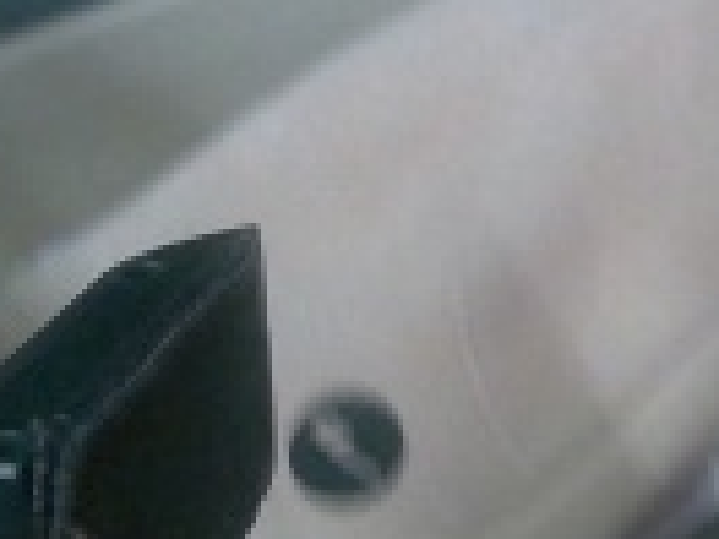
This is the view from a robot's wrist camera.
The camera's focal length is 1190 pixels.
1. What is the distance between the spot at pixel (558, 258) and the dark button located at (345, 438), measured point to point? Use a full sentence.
Measured in 3D, the distance from the spot at pixel (558, 258) to the dark button located at (345, 438) is 3.7 centimetres.
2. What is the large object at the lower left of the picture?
A gripper finger
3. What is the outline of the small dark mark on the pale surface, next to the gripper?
It is round, like a disc.
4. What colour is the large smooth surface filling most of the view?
Pale greyish white
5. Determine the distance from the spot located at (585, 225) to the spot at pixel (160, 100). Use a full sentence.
Going straight from the spot located at (585, 225) to the spot at pixel (160, 100) covers 12.7 centimetres.
